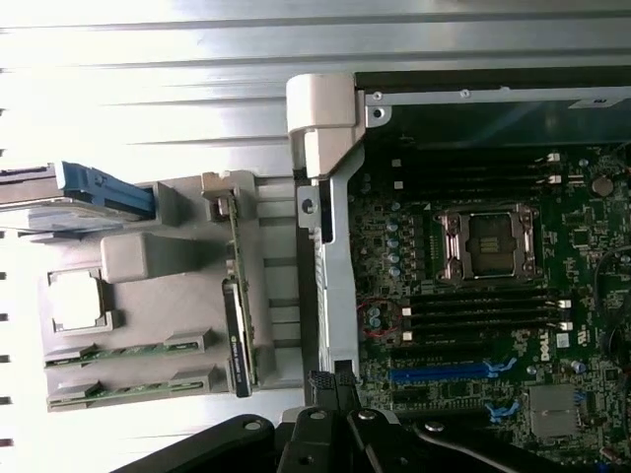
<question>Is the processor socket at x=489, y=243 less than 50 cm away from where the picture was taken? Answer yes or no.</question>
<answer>yes</answer>
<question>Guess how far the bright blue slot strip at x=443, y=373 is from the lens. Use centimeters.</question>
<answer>36.0 cm</answer>
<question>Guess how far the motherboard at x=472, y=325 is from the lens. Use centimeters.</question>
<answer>36.5 cm</answer>
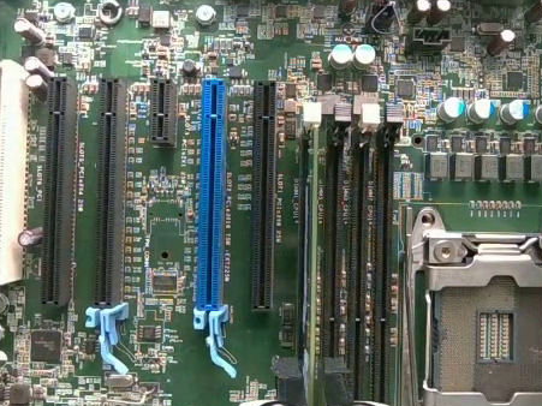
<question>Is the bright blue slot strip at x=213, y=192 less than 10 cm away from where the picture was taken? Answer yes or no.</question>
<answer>no</answer>
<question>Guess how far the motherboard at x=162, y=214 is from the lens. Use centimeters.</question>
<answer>19.6 cm</answer>
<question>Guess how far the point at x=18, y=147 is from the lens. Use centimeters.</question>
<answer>19.1 cm</answer>
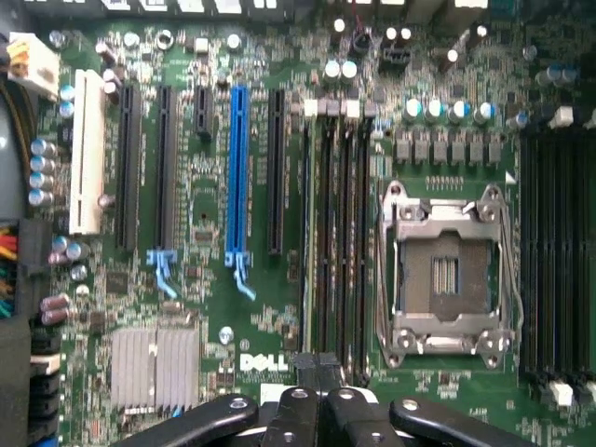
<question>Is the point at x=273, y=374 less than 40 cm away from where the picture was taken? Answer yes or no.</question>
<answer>yes</answer>
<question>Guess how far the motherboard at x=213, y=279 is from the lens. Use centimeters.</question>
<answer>20.5 cm</answer>
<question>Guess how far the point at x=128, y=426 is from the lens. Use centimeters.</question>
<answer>20.1 cm</answer>
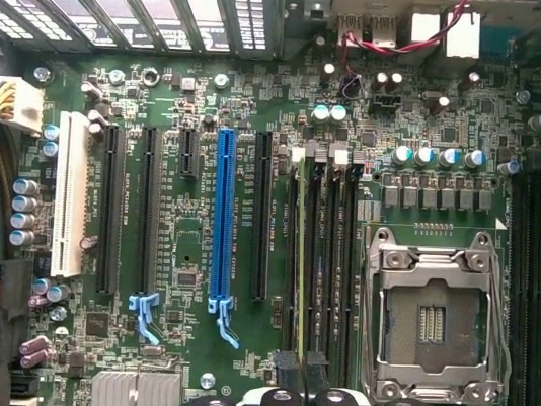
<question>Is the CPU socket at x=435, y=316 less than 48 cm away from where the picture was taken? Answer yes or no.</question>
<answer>yes</answer>
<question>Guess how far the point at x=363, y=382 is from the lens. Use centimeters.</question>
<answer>21.2 cm</answer>
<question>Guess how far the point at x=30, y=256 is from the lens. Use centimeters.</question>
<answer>22.0 cm</answer>
